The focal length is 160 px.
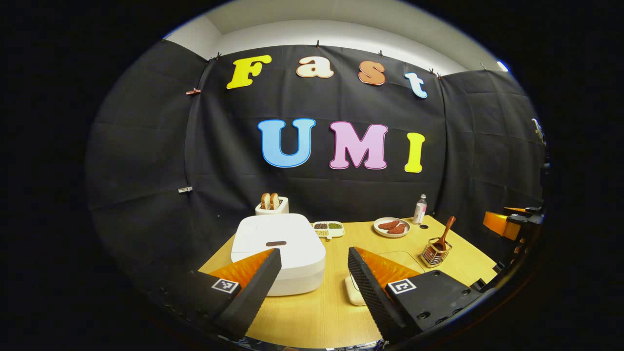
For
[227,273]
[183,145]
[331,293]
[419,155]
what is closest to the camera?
[227,273]

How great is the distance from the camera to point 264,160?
0.863 m

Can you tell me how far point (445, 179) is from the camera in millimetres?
779

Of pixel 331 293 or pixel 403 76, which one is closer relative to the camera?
pixel 331 293

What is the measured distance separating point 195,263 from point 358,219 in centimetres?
114.4

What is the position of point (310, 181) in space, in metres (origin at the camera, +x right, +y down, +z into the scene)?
(-0.011, 0.016, 0.884)

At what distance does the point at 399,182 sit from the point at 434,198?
0.355 metres

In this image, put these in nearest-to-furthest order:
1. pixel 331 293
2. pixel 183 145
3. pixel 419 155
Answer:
pixel 331 293, pixel 183 145, pixel 419 155

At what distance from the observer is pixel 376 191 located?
877 millimetres

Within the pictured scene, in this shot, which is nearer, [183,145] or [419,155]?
[183,145]

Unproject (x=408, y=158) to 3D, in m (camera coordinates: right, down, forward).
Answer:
(0.598, -0.149, 0.837)

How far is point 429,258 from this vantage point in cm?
37.0

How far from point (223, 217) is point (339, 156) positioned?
0.854 meters

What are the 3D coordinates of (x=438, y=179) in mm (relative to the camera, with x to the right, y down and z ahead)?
(893, 0, 836)

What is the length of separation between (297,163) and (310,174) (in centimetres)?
10.6

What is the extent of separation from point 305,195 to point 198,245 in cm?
84.1

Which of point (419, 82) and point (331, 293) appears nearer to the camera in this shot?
point (331, 293)

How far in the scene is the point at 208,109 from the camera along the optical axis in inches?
29.06

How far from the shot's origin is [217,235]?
869 millimetres

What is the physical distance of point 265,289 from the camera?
0.277ft

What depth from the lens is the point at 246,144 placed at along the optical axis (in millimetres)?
843

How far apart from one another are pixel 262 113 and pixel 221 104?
309 mm

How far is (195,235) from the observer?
74.5 centimetres
